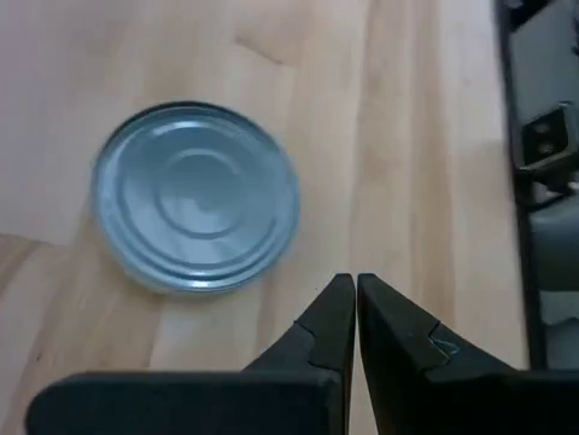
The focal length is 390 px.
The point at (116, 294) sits 17.4 cm from the camera.
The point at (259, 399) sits 3.5 cm from the camera.
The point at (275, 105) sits 23.5 cm from the camera.
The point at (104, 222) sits 15.3 cm from the camera.
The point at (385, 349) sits 7.4 cm from the camera.
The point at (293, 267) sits 20.8 cm from the camera.
